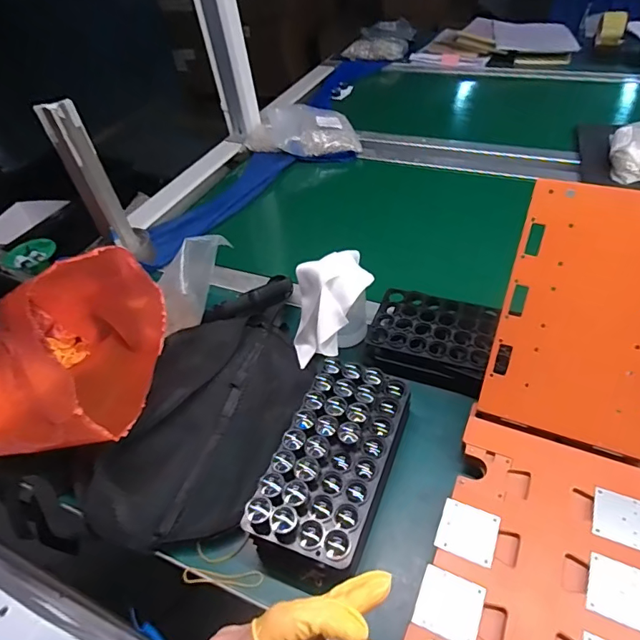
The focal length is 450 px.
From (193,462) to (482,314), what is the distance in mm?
373

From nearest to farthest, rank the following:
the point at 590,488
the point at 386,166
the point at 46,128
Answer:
the point at 590,488 < the point at 46,128 < the point at 386,166

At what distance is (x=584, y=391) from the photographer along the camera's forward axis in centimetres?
41.1

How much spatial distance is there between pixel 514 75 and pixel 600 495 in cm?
121.0

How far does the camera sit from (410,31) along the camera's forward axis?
1.443 meters

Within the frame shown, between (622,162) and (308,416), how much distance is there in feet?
2.361

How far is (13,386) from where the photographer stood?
0.500 metres

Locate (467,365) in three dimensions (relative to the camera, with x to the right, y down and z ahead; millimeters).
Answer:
(164, 51, 496)

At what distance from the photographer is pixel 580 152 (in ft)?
2.778

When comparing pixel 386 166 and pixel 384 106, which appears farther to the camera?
pixel 384 106

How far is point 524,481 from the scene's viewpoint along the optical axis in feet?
1.331

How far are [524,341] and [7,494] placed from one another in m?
0.584

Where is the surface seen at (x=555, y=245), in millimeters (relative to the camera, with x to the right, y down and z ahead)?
(222, -70, 417)

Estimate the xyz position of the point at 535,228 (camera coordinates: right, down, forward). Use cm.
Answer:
(20.6, -8.7, 42.5)

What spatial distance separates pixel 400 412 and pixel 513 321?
0.472 feet

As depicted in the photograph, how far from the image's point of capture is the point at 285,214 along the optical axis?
107.6 cm

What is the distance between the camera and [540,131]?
126.0 cm

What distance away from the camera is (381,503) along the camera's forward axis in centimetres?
44.1

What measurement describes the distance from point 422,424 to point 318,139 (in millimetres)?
671

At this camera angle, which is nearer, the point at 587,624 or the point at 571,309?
the point at 587,624

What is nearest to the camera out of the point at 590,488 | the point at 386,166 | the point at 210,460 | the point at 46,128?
the point at 590,488

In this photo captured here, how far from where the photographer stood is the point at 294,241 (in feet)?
3.717

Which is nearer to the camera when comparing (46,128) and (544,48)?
(46,128)
